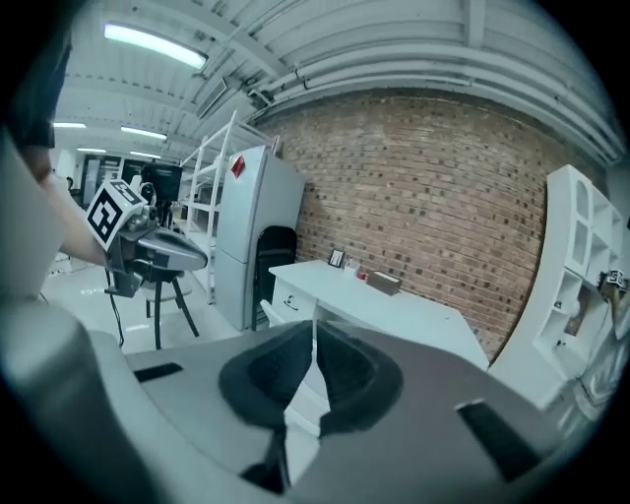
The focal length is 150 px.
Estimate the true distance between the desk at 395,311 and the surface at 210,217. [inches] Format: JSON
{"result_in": 61.8}

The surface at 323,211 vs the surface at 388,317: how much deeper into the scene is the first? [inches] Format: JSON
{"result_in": 27.6}

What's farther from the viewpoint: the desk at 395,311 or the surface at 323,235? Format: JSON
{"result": "surface at 323,235"}

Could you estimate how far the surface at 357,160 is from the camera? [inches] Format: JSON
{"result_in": 43.3}

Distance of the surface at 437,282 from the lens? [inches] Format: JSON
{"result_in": 33.2}

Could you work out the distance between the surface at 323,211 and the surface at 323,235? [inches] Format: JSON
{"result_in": 8.7}

